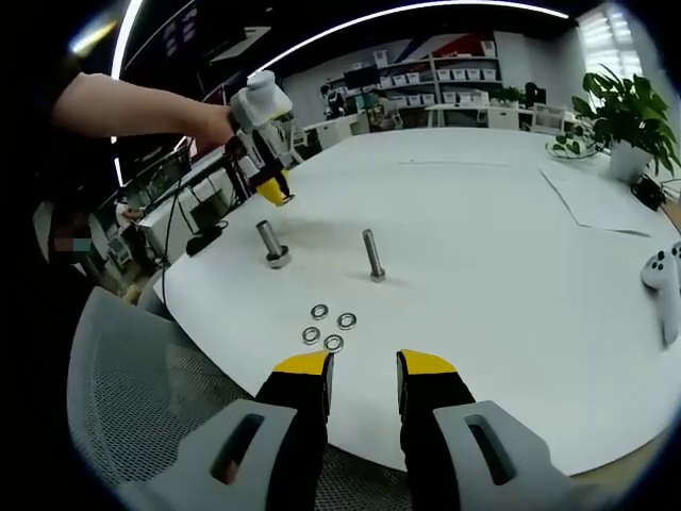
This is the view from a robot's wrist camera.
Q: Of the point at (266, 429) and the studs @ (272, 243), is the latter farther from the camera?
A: yes
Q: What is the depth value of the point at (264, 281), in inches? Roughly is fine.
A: ~12 in
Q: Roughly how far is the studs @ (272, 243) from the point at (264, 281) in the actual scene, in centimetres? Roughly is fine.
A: ~6 cm
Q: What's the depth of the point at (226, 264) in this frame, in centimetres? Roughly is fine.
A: ~37 cm
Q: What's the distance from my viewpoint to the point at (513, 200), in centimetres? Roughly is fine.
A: ~30 cm
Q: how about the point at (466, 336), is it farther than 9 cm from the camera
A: yes
